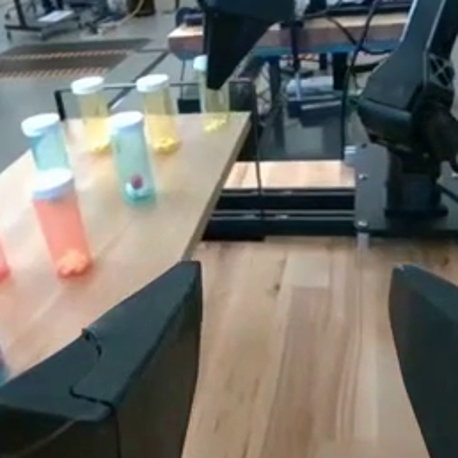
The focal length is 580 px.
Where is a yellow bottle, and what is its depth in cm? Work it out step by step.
Position in the image: (153, 86)
Endpoints: (151, 75), (166, 151)
Apparent size = sqrt((166 - 151)**2 + (151 - 75)**2) = 77 px
Physical size ~ 6.5 cm
Depth = focal length * physical size / apparent size = 580 * 6.5 / 77 = 49.0 cm
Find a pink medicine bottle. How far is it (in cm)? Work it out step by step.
Position in the image: (55, 187)
Endpoints: (49, 171), (72, 275)
Apparent size = sqrt((72 - 49)**2 + (275 - 171)**2) = 107 px
Physical size ~ 6.3 cm
Depth = focal length * physical size / apparent size = 580 * 6.3 / 107 = 34.1 cm
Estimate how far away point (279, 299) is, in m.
0.529
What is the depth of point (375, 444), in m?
0.383
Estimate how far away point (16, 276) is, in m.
0.344
